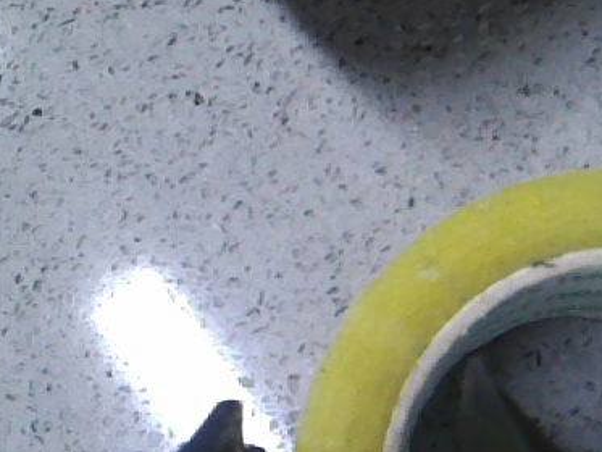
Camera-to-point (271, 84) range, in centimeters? approx. 20.2 cm
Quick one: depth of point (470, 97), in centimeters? approx. 19.4 cm
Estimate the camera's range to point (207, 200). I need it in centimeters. approx. 19.5 cm
